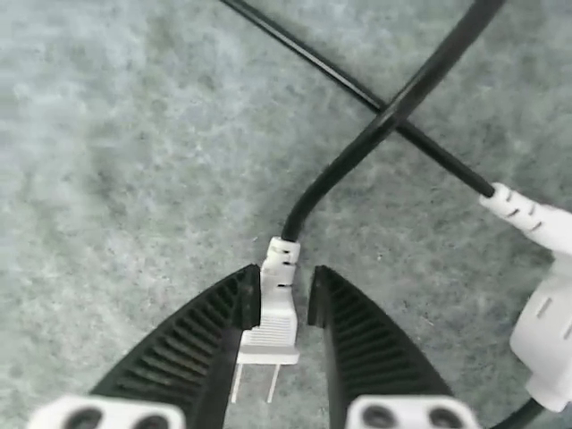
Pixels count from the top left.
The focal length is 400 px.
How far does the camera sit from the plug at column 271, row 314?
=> Approx. 13.1 cm.
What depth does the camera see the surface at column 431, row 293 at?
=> Approx. 13.7 cm.
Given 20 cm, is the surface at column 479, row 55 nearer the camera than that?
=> Yes.
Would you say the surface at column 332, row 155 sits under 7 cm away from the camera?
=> No.
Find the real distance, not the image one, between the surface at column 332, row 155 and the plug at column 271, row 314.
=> Approx. 5.4 cm.
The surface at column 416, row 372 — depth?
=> Approx. 8.6 cm.
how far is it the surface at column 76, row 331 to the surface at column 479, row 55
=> Approx. 15.4 cm.
